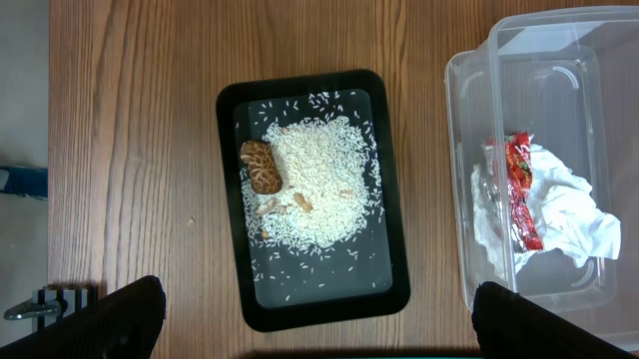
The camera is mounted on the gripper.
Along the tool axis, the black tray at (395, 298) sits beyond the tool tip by 21.8 centimeters.
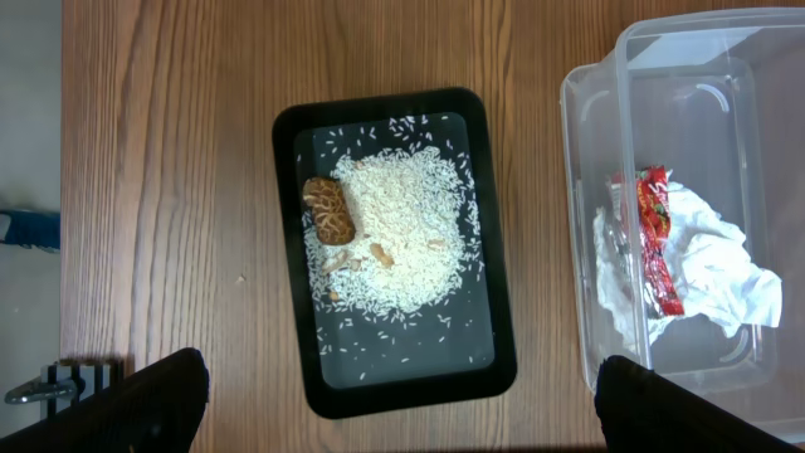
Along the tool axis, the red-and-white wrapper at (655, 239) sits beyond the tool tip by 25.3 centimeters.
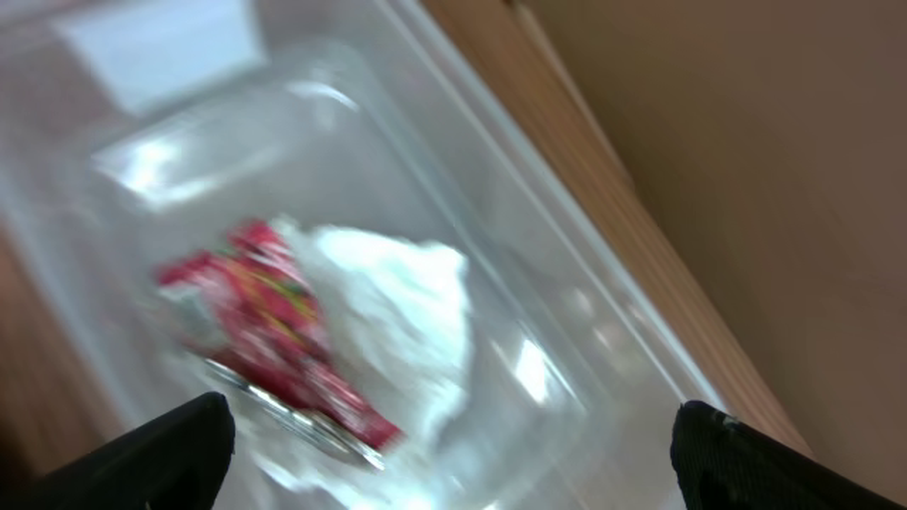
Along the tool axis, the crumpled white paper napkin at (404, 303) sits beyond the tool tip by 14.7 centimeters.
